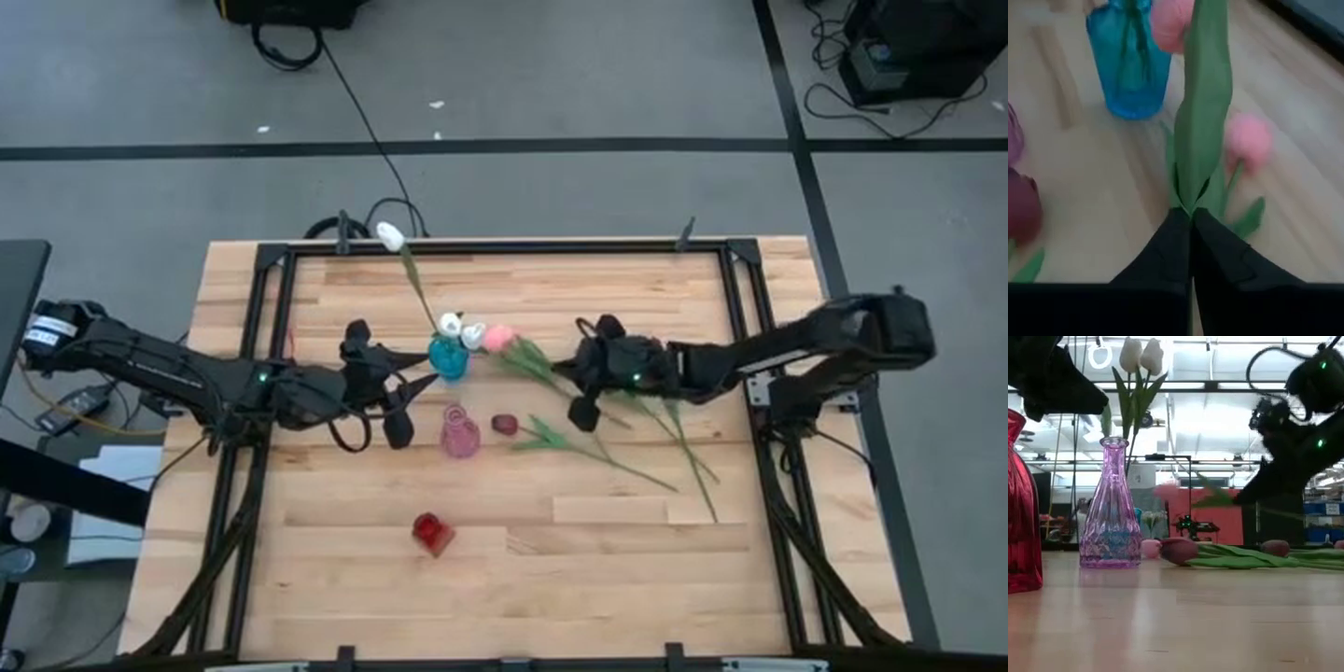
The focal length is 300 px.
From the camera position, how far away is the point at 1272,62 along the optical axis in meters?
0.346

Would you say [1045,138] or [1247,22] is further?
[1247,22]

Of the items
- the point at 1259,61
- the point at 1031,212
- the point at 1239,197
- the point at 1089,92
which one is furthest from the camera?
the point at 1259,61

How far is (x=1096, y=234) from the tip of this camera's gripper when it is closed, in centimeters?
10.5

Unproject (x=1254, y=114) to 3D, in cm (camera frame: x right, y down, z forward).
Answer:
(7.2, -5.0, 28.5)

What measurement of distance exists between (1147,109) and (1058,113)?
0.082m

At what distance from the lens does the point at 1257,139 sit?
0.232 m

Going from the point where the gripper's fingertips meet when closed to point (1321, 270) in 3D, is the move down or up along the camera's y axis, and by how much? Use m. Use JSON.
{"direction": "down", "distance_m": 0.044}

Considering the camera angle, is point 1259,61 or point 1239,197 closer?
point 1239,197

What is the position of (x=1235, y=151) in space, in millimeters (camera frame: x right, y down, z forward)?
(45, -12, 234)

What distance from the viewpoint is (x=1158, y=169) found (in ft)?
0.766

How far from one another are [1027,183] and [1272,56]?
300mm

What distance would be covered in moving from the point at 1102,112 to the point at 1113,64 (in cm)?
6.4

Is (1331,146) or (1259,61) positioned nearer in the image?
(1331,146)

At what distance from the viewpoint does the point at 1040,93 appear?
0.284m

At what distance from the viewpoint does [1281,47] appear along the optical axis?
370 millimetres

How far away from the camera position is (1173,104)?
286 mm

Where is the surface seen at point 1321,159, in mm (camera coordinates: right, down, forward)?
(119, -6, 253)

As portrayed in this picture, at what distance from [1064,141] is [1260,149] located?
0.156 meters

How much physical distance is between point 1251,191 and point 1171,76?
15.7 centimetres

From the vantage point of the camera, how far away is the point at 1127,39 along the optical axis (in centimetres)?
20.9

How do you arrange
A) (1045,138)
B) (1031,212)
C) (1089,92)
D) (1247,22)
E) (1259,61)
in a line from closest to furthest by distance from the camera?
(1031,212)
(1045,138)
(1089,92)
(1259,61)
(1247,22)

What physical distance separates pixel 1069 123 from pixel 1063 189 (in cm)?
7.2

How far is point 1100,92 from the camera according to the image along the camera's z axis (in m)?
0.291

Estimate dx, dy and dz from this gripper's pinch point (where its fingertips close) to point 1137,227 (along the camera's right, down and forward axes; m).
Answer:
(-0.031, 0.020, 0.091)

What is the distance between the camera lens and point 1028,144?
0.791ft

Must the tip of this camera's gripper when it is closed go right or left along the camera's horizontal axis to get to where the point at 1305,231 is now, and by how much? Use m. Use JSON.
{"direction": "right", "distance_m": 0.082}
